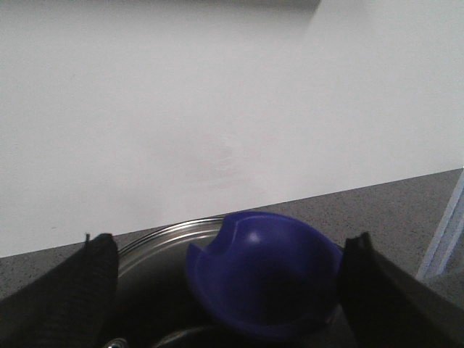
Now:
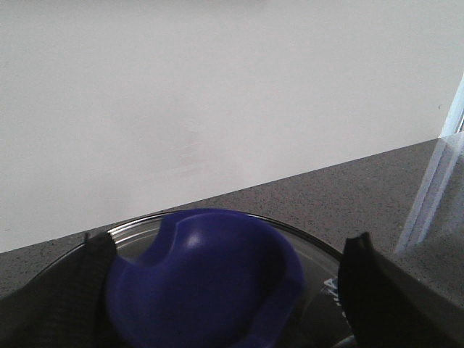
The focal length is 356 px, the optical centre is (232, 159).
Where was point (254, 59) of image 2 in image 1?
[289, 83]
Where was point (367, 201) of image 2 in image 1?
[391, 225]
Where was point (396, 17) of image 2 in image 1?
[427, 49]
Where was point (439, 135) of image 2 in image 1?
[463, 165]
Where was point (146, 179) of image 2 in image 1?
[181, 189]
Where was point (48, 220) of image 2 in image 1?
[91, 221]
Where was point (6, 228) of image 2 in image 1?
[52, 226]
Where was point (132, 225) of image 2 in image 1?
[187, 226]
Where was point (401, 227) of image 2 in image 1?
[425, 252]
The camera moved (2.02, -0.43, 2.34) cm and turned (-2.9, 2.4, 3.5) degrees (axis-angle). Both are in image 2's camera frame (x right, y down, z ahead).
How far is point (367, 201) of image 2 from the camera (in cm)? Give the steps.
Match in image 1: (391, 225)
Lens distortion: small
Corrected for the turn = (391, 225) rotated by (2.9, -2.4, -3.5) degrees = (375, 196)
Parallax in x = 375 - 367 = 8 px, too small to triangulate
Estimated depth ~ 46.7 cm
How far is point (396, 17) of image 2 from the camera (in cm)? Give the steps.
Match in image 1: (427, 49)
Lens distortion: small
Corrected for the turn = (427, 49) rotated by (2.9, -2.4, -3.5) degrees = (404, 20)
Parallax in x = 404 - 396 = 8 px, too small to triangulate
Estimated depth ~ 46.9 cm
